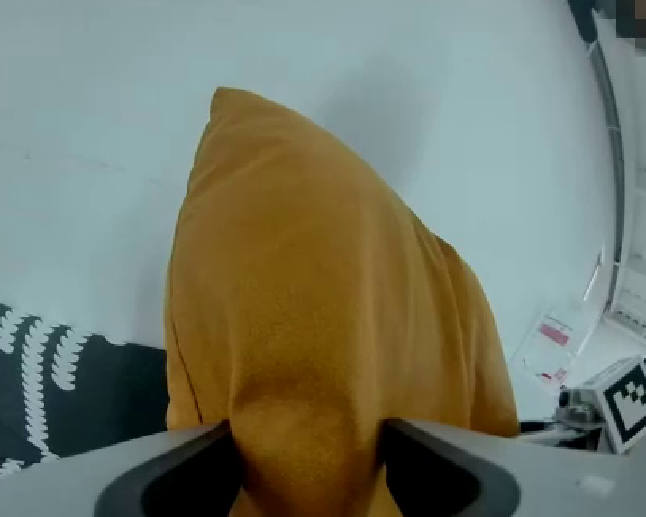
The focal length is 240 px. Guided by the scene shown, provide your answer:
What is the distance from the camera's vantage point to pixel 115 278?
0.314m

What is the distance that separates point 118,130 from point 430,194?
0.609m

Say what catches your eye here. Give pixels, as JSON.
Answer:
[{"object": "white label", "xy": [548, 346]}]

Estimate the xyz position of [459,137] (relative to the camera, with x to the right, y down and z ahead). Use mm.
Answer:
(333, -311, 542)

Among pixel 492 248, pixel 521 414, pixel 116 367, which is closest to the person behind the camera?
pixel 116 367

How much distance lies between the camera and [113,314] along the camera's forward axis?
32.3cm

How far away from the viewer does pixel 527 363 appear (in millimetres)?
1006

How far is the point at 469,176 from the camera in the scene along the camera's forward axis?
1.921 ft

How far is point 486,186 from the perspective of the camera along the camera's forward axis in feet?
2.047

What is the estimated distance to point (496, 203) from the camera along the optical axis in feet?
2.170

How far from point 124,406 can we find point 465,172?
2.909ft

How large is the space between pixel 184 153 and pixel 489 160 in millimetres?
737

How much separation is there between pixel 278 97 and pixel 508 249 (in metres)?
0.863

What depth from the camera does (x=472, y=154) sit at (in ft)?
1.877

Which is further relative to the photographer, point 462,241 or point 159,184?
point 462,241

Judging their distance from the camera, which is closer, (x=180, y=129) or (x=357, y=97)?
(x=180, y=129)

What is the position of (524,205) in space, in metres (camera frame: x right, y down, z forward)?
(0.722, -0.222, 0.740)

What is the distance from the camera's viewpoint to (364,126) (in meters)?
0.442
